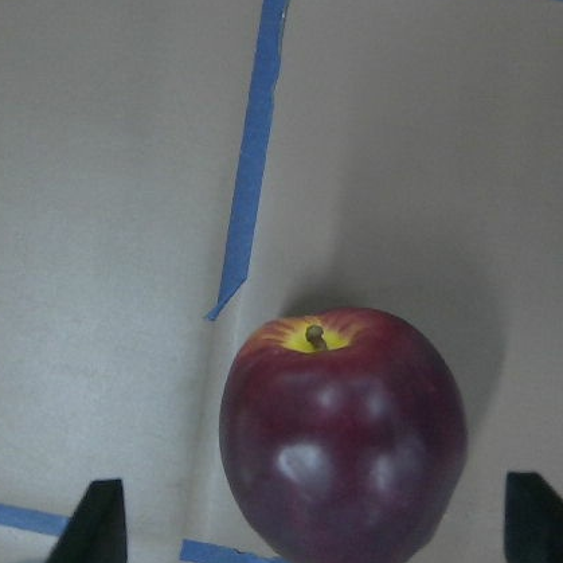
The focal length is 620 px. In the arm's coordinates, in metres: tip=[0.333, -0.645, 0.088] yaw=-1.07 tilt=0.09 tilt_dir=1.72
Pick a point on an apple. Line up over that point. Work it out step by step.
Apple: pixel (341, 440)
Where the gripper would land: (312, 450)
Error right in the image ≈ 0.009 m
Error up in the image ≈ 0.003 m
Image right, in the arm's axes = (cos(yaw), sin(yaw)) = (cos(-1.07), sin(-1.07)) = (0.480, -0.877)
Image up, in the arm's axes = (-sin(yaw), cos(yaw)) = (0.877, 0.480)
Move = error right · image right + error up · image up = 0.009 · (0.480, -0.877) + 0.003 · (0.877, 0.480) = (0.007, -0.006) m
Target = tip + move = (0.333, -0.645) + (0.007, -0.006) = (0.340, -0.651) m
Length of the move = √(0.007² + (-0.006)²) = 0.009 m
Lined up to begin with (within 0.02 m)? 0.009 < 0.02, so yes
